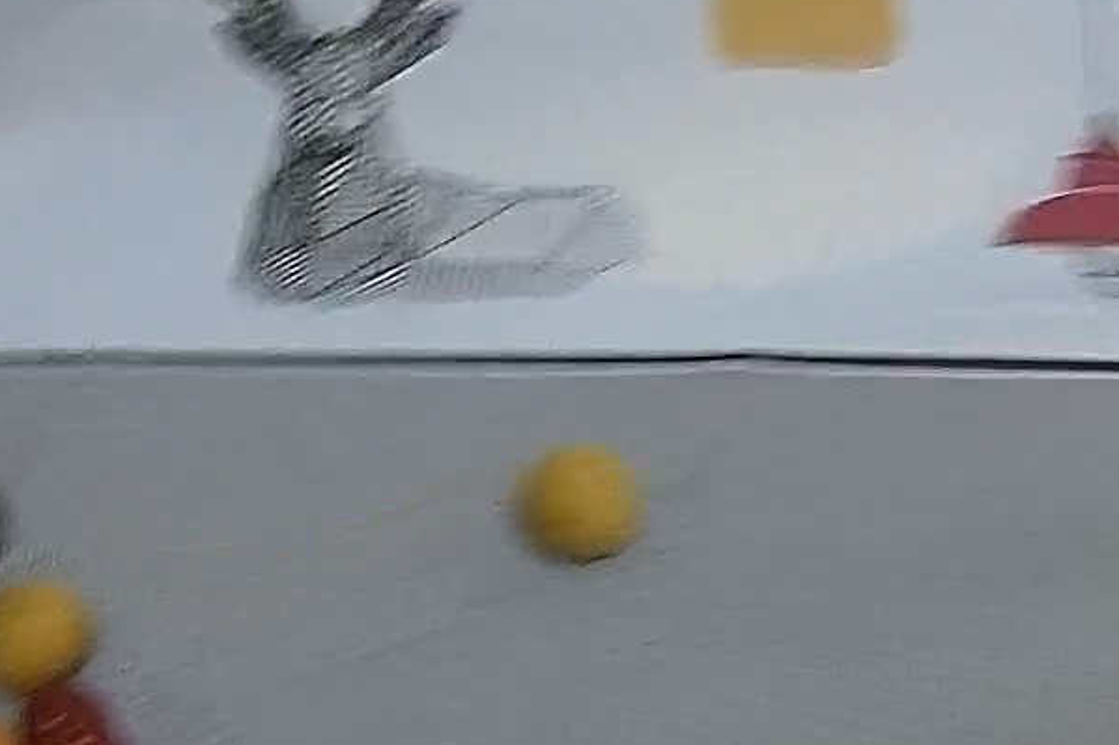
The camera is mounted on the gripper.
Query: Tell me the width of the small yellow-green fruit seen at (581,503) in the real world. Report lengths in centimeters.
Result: 2.8 cm
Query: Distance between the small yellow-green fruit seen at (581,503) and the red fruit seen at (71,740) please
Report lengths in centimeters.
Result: 12.7 cm
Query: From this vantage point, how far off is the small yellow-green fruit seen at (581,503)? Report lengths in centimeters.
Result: 32.1 cm
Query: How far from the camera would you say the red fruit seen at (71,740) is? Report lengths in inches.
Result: 11.4 in
